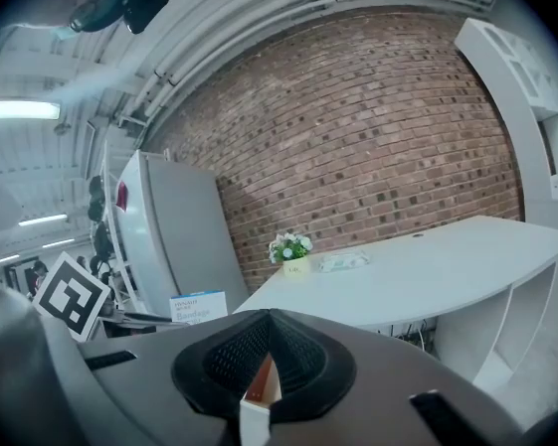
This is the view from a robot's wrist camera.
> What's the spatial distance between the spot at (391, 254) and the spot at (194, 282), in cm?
91.5 cm
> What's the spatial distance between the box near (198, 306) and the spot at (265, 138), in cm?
99.5 cm
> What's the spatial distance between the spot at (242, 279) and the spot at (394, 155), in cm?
123.4 cm
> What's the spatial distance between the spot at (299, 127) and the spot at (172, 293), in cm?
112.8 cm
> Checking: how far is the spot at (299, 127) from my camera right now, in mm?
835 mm
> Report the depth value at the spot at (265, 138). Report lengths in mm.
918 mm
